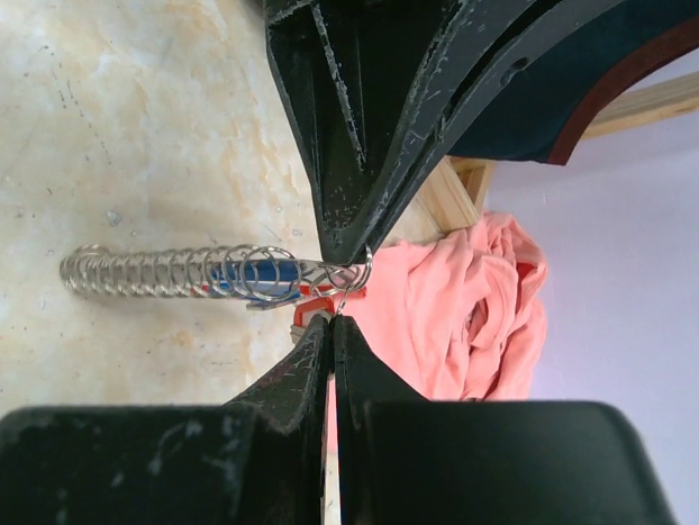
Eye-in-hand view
* **the blue key at (253, 273) z distance from camera:** 0.169 meters.
* **shallower of the point at (246, 117) and the point at (165, 246):** The point at (165, 246).
* **range the blue key at (253, 273) to the point at (112, 217):** 0.134 meters.
